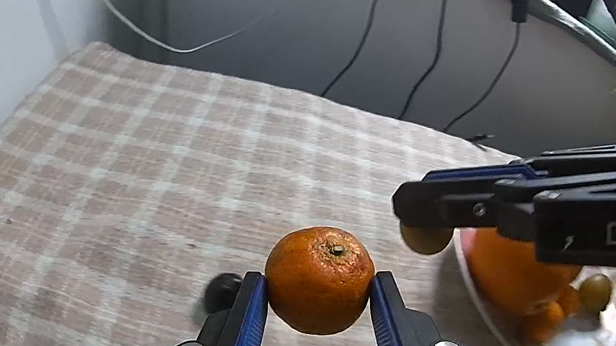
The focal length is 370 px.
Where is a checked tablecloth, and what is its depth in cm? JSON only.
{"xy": [88, 180], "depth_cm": 20.8}
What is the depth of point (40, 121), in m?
0.224
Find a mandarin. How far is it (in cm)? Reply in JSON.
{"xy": [319, 279], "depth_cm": 10.9}
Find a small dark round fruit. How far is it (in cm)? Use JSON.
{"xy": [223, 291], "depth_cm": 17.1}
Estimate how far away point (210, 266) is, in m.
0.197
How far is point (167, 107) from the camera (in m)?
0.282
